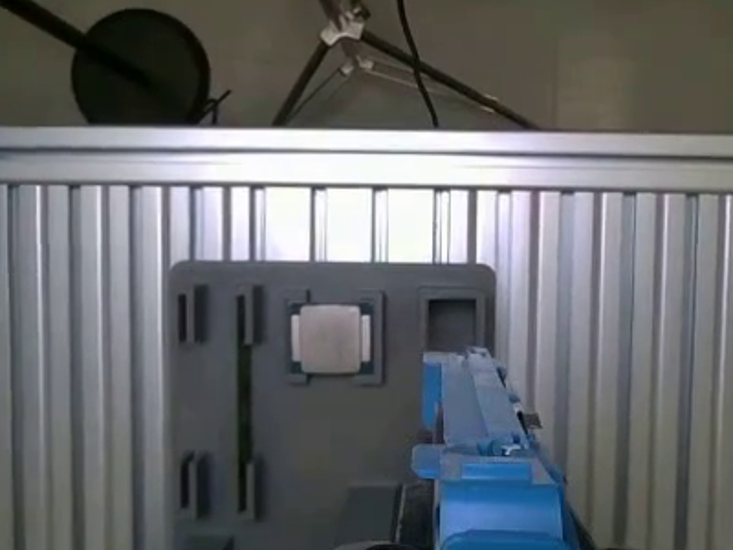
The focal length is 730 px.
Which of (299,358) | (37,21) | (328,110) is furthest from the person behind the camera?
(328,110)

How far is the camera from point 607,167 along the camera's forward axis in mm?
458

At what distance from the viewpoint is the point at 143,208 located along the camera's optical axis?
1.553 feet

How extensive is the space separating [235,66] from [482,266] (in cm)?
92.5

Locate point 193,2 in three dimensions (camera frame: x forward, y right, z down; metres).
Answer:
(1.264, -0.294, -0.465)

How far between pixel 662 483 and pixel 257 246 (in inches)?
11.93

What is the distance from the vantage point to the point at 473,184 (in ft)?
1.509

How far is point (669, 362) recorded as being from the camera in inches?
17.91

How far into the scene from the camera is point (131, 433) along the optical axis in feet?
1.562

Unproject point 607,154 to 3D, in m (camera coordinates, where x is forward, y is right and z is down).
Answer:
(0.457, 0.155, -0.077)

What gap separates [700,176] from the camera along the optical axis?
45.3cm

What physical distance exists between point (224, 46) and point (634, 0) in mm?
707

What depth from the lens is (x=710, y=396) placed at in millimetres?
453

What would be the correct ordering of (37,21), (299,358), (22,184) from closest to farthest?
(299,358)
(22,184)
(37,21)

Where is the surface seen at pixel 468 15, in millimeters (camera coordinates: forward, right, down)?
(1232, 174, -442)

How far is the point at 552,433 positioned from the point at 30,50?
1.192m

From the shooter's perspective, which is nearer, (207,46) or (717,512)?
(717,512)

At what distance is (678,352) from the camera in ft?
1.491

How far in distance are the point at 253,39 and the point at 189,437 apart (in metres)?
0.940

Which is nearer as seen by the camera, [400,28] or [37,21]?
[37,21]

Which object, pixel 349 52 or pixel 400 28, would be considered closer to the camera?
pixel 349 52

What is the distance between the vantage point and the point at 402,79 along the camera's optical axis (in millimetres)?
1061

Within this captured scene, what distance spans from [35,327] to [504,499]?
430 millimetres
